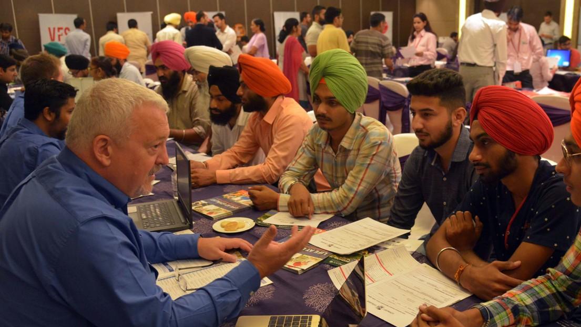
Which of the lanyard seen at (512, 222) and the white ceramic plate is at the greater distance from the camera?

white ceramic plate

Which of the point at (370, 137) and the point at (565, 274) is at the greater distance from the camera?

point at (370, 137)

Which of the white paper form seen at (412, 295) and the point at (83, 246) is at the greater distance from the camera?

white paper form seen at (412, 295)

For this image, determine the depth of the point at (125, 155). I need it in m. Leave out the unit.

1.60

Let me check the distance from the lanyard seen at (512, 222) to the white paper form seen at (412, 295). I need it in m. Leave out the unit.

0.40

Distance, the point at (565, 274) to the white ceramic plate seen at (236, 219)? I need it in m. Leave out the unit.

1.13

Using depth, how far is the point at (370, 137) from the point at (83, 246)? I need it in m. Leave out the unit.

1.33

